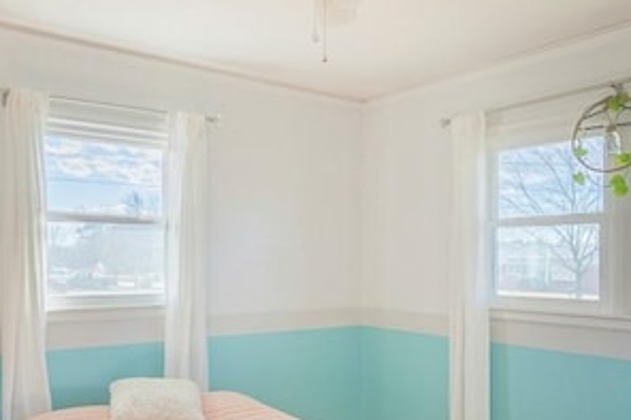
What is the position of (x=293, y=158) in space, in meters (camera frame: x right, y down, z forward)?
(-0.14, -0.31, 4.09)

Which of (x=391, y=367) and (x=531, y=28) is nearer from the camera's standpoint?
(x=531, y=28)

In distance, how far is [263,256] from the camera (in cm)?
391

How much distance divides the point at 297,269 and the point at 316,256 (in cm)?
17

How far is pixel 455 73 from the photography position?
377 cm

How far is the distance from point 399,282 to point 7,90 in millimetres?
2460

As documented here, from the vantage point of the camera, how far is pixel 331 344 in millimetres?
4141

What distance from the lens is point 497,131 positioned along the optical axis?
11.6ft

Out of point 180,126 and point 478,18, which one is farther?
point 180,126

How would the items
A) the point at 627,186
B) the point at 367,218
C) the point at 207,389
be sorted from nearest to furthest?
1. the point at 627,186
2. the point at 207,389
3. the point at 367,218

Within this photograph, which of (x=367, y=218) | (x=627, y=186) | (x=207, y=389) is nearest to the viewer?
(x=627, y=186)

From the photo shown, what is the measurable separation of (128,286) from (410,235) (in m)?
1.75

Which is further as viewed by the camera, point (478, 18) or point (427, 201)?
point (427, 201)

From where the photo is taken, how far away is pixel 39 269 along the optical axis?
9.75 ft

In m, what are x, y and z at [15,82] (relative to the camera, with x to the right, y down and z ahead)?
(-1.42, -0.60, 3.11)

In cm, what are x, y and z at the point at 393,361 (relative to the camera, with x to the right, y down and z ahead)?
(51, 100, 407)

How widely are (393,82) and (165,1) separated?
1649 millimetres

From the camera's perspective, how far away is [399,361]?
158 inches

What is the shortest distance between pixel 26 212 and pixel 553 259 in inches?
102

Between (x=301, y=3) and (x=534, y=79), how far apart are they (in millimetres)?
1367

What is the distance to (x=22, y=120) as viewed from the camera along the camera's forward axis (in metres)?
3.02

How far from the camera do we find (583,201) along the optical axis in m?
3.17

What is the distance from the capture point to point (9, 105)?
3010mm
